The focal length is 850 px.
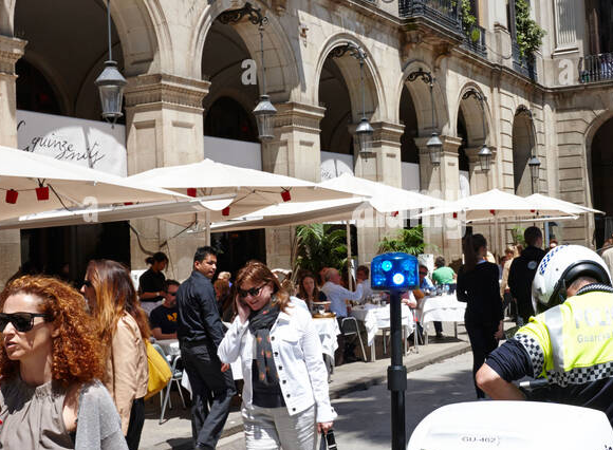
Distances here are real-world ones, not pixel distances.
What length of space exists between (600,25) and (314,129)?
16187 mm

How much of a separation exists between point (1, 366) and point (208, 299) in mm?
4853

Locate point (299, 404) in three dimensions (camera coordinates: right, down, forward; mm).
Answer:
(-31, 1013, 4779)

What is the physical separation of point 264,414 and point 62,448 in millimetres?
2318

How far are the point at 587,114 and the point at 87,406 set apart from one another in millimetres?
27986

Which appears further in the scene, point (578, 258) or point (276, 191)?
point (276, 191)

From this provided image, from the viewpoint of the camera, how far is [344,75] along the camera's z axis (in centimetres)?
1878

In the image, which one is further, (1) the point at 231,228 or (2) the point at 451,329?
(2) the point at 451,329

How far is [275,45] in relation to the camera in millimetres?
15991

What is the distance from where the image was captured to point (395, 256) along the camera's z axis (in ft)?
13.1

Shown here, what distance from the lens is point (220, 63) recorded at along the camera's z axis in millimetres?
19894

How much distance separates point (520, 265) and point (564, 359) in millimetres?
6955

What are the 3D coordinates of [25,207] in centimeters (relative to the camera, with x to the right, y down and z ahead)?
(-261, -15, 839)

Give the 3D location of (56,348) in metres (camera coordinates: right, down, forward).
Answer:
(-0.77, 0.39, 2.73)

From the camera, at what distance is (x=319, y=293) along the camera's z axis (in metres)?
14.7

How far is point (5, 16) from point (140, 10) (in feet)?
8.64

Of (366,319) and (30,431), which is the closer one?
(30,431)

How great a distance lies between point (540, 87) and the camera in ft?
91.6

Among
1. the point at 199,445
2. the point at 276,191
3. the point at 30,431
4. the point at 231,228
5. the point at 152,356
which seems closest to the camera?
the point at 30,431

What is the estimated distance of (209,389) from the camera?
7756 mm

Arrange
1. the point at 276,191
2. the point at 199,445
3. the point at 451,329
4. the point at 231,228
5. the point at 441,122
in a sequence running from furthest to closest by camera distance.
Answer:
the point at 441,122 > the point at 451,329 > the point at 231,228 > the point at 276,191 > the point at 199,445

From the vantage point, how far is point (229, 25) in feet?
52.3

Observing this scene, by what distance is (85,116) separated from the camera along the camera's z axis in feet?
61.1
